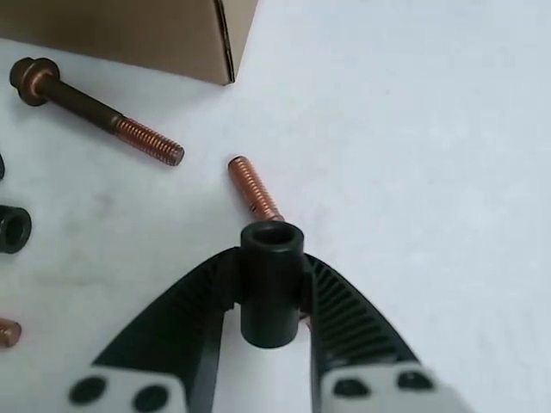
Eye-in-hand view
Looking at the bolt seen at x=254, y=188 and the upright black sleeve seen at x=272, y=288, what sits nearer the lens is the upright black sleeve.
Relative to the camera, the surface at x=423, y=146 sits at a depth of 17 cm.
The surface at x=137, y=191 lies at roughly 16 cm from the camera.
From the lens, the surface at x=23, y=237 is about 15 cm away.
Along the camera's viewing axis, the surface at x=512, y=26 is 18 cm out.
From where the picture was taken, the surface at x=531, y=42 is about 18 cm away.
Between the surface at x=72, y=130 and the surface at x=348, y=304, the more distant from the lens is the surface at x=72, y=130.
